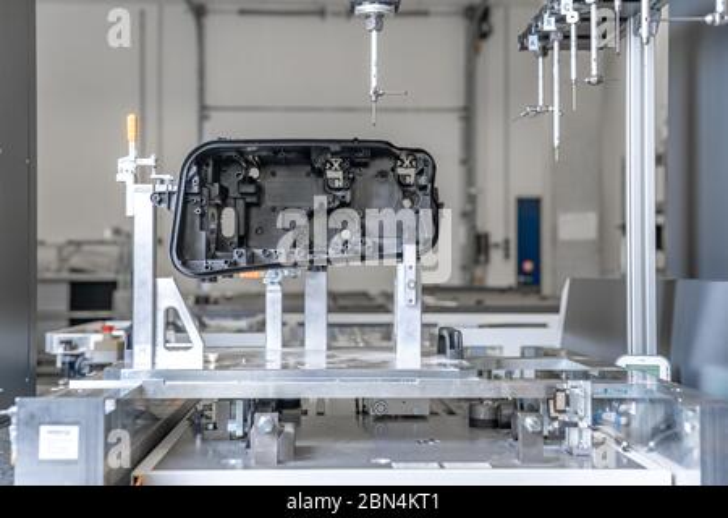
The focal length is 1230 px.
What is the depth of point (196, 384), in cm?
177.0
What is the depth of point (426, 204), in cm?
192.8
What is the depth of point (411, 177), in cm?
193.2
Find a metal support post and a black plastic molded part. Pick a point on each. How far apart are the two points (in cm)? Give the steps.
Metal support post: at (639, 193), depth ≈ 213.7 cm
Black plastic molded part: at (288, 188), depth ≈ 194.3 cm
Difference in the image plane ≈ 59.8 cm
Depth difference = 213.7 - 194.3 = 19.4 cm
Total distance = √(difference in the image plane² + depth difference²) = √(59.8² + 19.4²) = 62.9 cm
